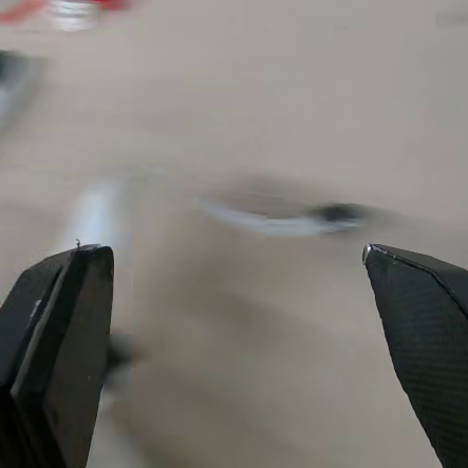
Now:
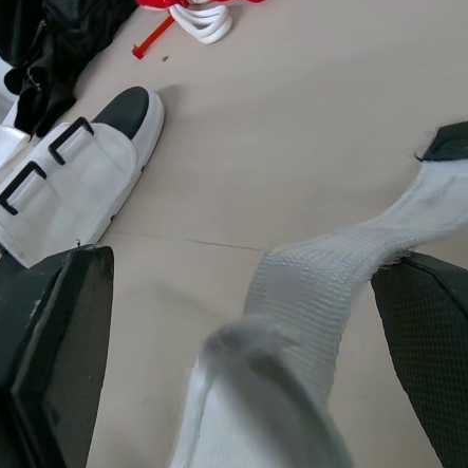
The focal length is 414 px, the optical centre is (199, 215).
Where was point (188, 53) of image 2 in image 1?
[54, 31]
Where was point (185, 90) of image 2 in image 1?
[50, 61]
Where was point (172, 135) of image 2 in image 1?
[37, 95]
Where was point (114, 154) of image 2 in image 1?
out of view
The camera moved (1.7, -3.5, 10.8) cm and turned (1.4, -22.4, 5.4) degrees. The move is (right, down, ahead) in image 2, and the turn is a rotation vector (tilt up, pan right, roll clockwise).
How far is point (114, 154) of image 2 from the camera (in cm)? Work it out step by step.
In image 1: out of view, so can't triangulate
Estimated depth ≈ 27.8 cm
